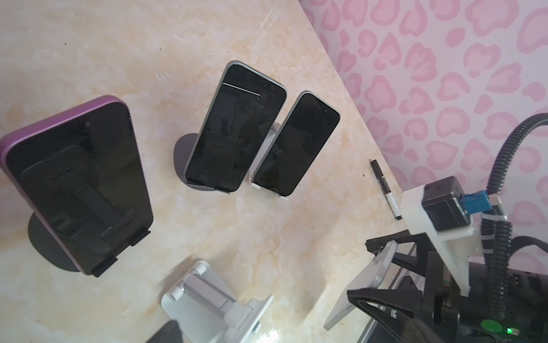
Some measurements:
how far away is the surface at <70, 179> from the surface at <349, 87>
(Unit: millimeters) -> 710 millimeters
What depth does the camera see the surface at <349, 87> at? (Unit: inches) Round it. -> 30 inches
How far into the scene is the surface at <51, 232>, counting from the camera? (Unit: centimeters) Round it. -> 19 centimeters
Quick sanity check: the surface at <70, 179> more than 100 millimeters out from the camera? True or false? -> true
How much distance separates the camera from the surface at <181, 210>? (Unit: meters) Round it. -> 0.34 meters
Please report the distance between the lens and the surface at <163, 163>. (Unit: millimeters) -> 355 millimeters
